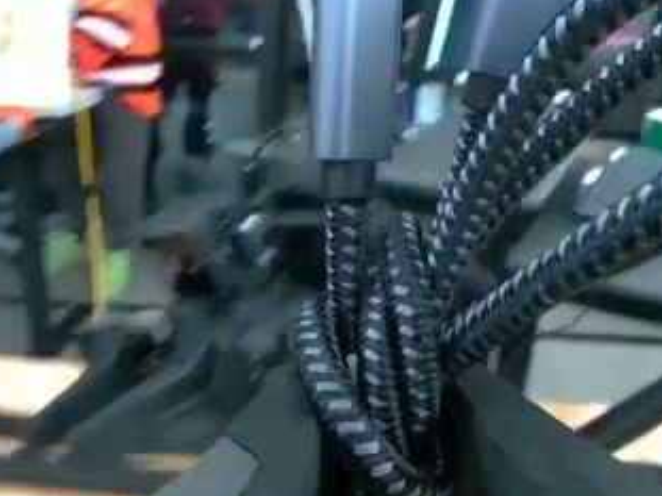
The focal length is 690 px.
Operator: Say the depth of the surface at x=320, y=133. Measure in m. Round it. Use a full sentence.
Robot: The image puts the surface at x=320, y=133 at a depth of 0.10 meters.
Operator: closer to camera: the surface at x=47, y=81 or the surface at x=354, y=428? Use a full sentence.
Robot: Of the surface at x=47, y=81 and the surface at x=354, y=428, the lower depth value goes to the surface at x=354, y=428.
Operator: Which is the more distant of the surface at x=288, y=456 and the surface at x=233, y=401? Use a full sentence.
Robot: Seen from the camera, of the surface at x=288, y=456 and the surface at x=233, y=401 the further one is the surface at x=233, y=401.
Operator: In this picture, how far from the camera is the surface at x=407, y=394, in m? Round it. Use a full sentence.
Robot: The z-distance from the camera to the surface at x=407, y=394 is 0.09 meters.
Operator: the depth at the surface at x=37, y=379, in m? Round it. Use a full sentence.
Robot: The distance from the camera to the surface at x=37, y=379 is 0.67 meters.
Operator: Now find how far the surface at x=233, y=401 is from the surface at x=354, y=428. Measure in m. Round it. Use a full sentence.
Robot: Measured in 3D, the distance from the surface at x=354, y=428 to the surface at x=233, y=401 is 0.27 meters.
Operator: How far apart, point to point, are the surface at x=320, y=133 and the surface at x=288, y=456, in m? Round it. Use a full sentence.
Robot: The surface at x=320, y=133 and the surface at x=288, y=456 are 0.05 meters apart.
